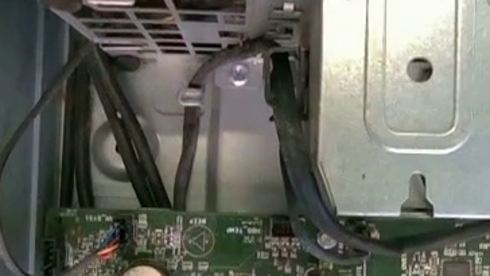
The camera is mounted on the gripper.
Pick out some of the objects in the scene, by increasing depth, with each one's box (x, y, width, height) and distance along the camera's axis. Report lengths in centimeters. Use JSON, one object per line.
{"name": "black cable", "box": [172, 38, 105, 173], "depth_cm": 17.9}
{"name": "black cable", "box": [88, 54, 82, 155], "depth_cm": 21.9}
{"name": "silver screw", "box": [230, 63, 19, 25], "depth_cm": 22.1}
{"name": "black cable", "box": [69, 40, 27, 169], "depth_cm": 22.2}

